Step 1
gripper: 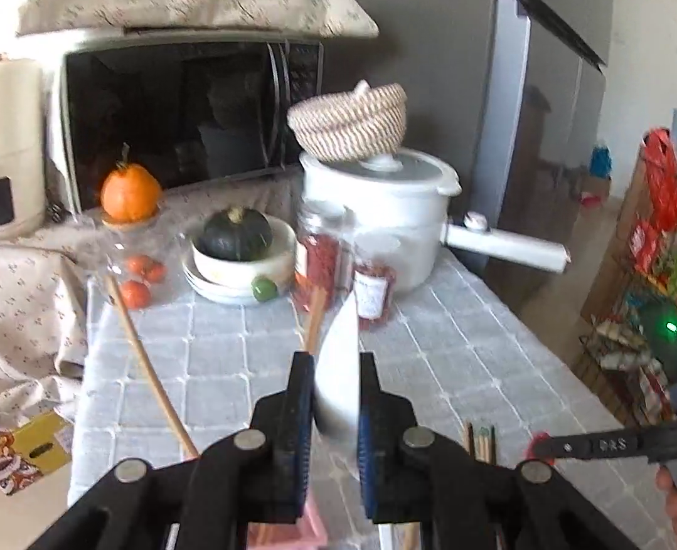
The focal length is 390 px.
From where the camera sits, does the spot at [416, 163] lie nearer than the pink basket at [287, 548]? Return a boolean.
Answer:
false
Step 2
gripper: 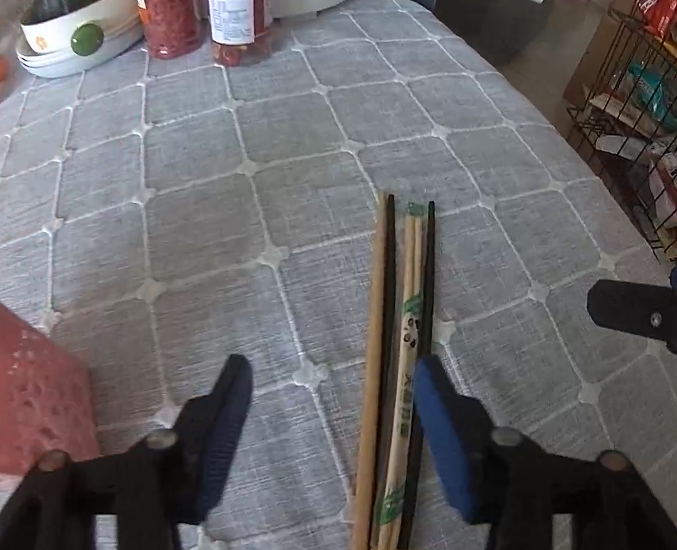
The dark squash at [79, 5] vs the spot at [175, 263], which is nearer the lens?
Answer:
The spot at [175, 263], by the look of it.
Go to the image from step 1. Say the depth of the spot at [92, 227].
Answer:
Roughly 51.0 cm.
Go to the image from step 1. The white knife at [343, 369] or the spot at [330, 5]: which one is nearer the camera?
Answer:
The white knife at [343, 369] is in front.
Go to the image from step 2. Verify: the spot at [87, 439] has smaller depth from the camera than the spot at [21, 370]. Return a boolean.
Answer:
false
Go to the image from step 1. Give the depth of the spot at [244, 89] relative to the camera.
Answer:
Around 56.2 cm.
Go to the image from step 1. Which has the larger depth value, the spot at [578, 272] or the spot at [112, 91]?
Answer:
I'd go with the spot at [578, 272].
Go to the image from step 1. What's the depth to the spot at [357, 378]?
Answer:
The camera is 10.4 cm from the spot at [357, 378].
